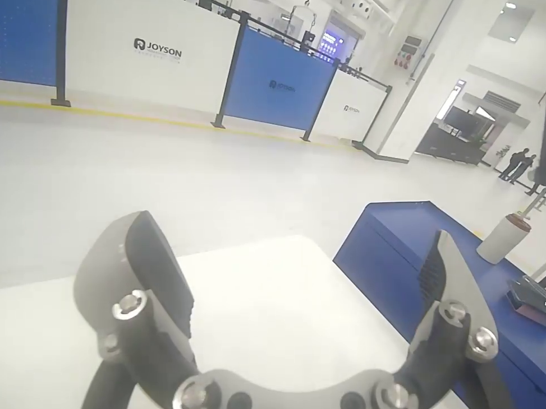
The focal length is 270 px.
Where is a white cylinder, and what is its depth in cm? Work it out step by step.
Position in the image: (505, 237)
Opposite edges: (494, 228), (513, 248)
Size in pixels = √((513 - 494)² + (248 - 228)²) = 28 px
Actual size ≈ 7.7 cm
Distance = focal length · actual size / size in pixels = 270 · 7.7 / 28 = 74.2 cm
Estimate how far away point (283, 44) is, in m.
2.98
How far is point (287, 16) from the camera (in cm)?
445.0
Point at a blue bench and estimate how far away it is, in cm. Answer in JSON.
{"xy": [402, 237], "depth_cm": 70.9}
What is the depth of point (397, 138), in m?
4.55
